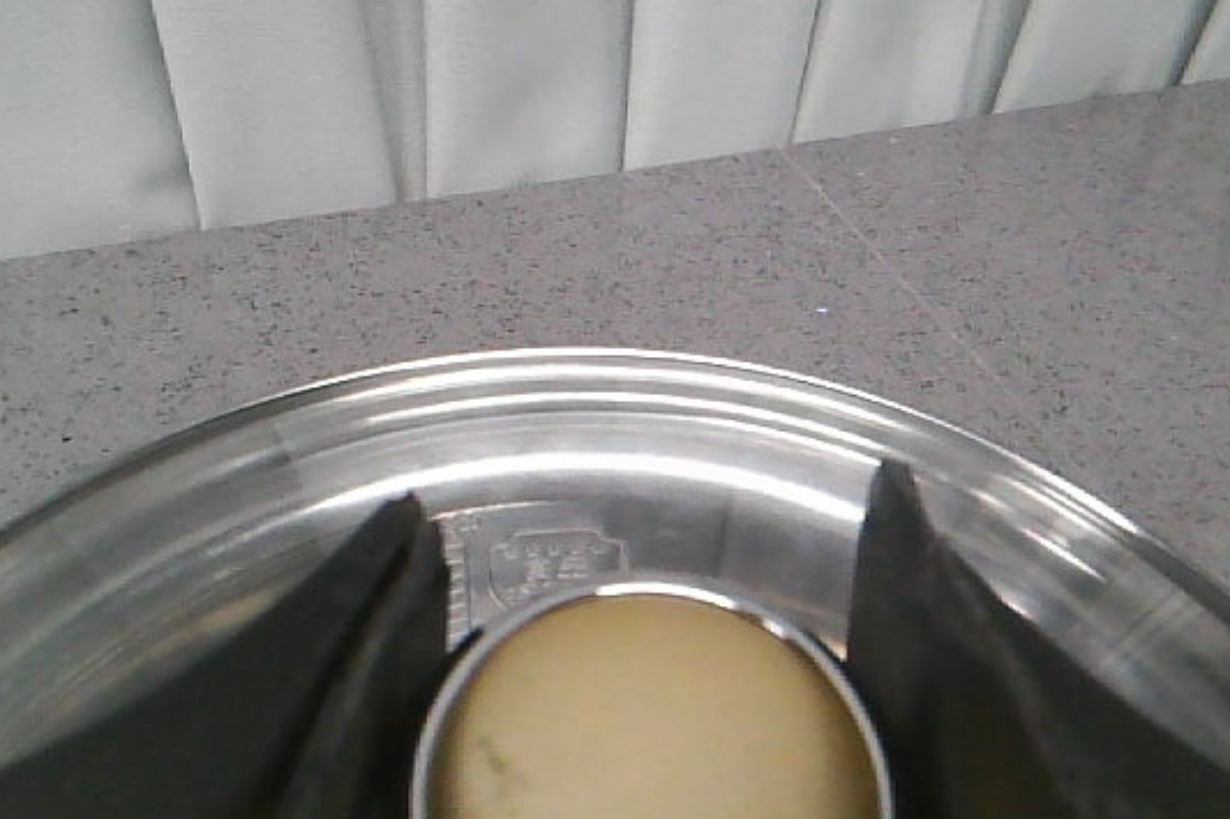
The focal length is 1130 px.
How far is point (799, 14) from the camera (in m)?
0.529
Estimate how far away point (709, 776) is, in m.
0.093
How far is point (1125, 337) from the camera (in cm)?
47.5
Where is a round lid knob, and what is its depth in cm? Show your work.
Position in the image: (649, 760)
Opposite edges: (414, 761), (887, 761)
Size in the image = 887 - 414 = 473 px
Real size: about 4.0 cm
Distance = focal length * real size / size in the image = 1130 * 4.0 / 473 = 9.6 cm
